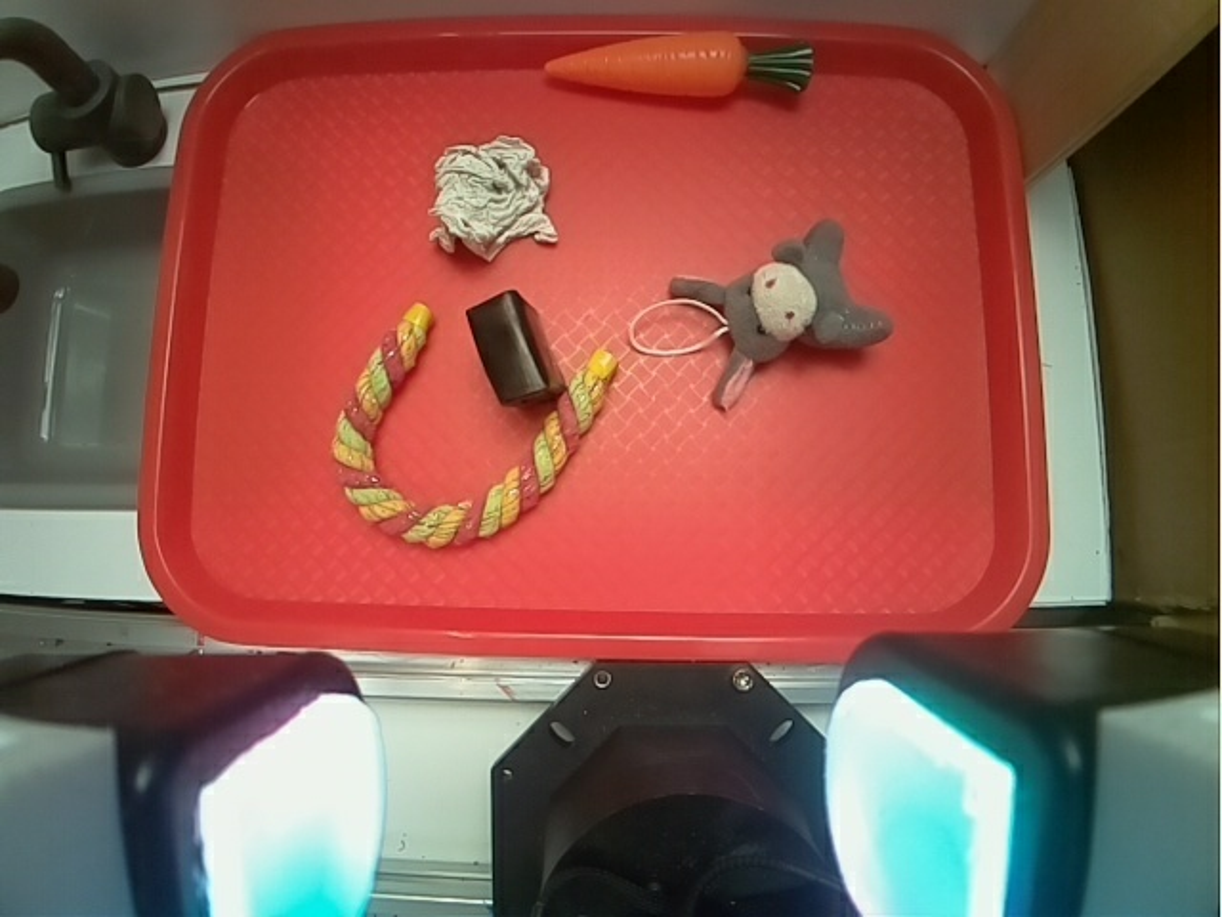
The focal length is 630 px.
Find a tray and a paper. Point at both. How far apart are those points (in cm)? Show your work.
Tray: pixel (841, 554), depth ≈ 28.2 cm
Paper: pixel (493, 193), depth ≈ 28.0 cm
Gap across the image ≈ 22.5 cm
Depth gap = 28.2 - 28.0 = 0.2 cm
Straight-line distance = √(gap across the image² + depth gap²) = √(22.5² + 0.2²) = 22.5 cm
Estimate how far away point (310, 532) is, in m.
0.287
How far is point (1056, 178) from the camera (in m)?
0.308
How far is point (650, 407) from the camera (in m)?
0.289
